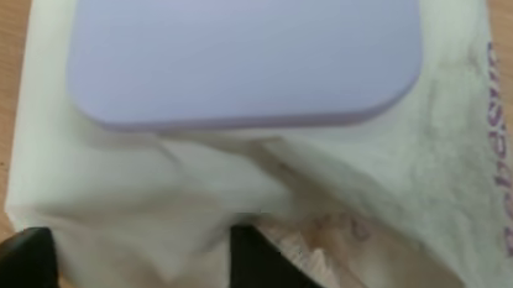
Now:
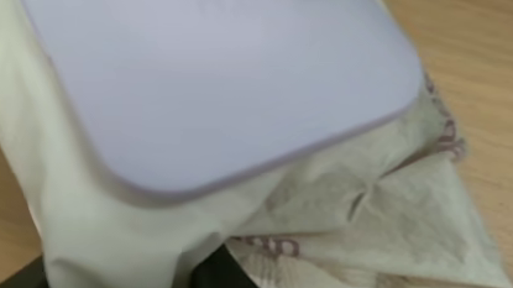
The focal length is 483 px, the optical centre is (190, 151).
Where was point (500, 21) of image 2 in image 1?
out of view
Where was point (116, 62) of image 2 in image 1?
out of view
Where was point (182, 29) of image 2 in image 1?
out of view
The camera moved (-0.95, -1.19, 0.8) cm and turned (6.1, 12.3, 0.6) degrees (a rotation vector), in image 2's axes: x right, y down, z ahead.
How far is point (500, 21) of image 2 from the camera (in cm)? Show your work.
Match in image 1: out of view, so can't triangulate
Depth by eye ≈ 22.1 cm
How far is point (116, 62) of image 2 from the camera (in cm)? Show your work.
Match in image 1: out of view, so can't triangulate
Depth by eye ≈ 9.2 cm
